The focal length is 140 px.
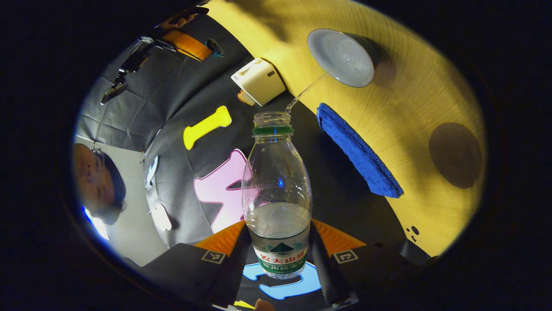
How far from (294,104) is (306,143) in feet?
0.623

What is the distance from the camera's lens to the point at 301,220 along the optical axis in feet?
0.309

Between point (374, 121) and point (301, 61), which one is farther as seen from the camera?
point (301, 61)

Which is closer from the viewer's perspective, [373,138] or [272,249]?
[272,249]

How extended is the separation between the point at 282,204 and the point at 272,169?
0.029 m

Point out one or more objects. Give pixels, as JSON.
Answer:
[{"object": "open grey teacup", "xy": [340, 55]}, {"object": "clear water bottle", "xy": [276, 186]}, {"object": "round brown coaster", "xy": [455, 155]}]

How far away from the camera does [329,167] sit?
0.396 metres

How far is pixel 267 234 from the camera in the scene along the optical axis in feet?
0.289

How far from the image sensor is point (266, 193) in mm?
92

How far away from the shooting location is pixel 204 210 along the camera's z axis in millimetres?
457

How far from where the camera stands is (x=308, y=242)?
4.04 inches

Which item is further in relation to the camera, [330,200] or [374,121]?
[330,200]

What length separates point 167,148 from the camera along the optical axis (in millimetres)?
610

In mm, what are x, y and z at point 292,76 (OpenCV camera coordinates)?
(52, -284, 353)

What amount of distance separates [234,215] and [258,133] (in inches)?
16.27

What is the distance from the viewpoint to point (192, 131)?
58.8cm

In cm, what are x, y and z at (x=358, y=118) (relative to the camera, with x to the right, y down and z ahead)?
(17.0, -9.2, 23.8)

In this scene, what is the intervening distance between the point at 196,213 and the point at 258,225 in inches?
21.05
